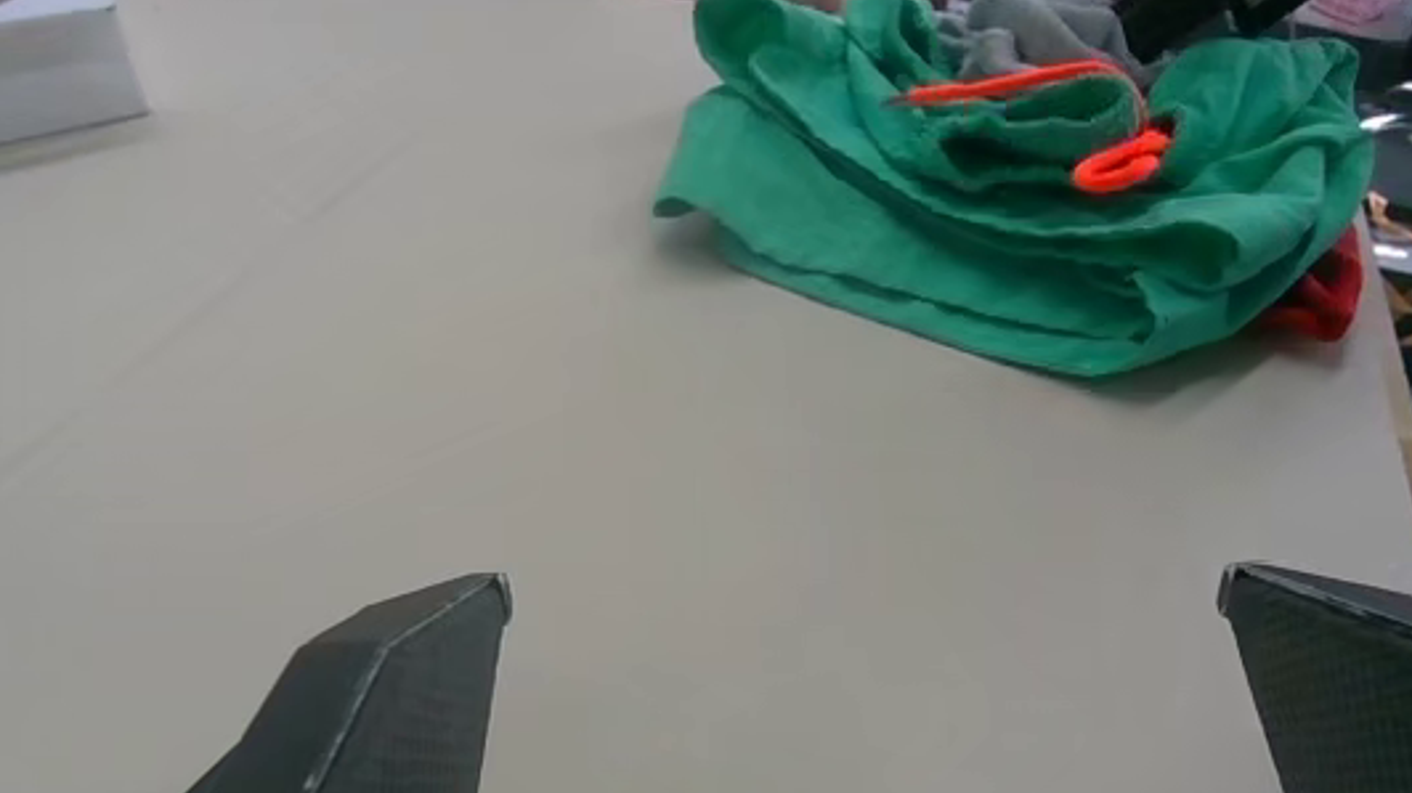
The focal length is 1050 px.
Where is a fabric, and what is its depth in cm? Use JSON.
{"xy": [943, 226], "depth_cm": 37.7}
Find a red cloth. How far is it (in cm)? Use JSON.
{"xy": [1320, 306], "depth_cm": 34.6}
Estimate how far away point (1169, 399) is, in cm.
33.0
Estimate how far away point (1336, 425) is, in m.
0.320
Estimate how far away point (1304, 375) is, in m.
0.343
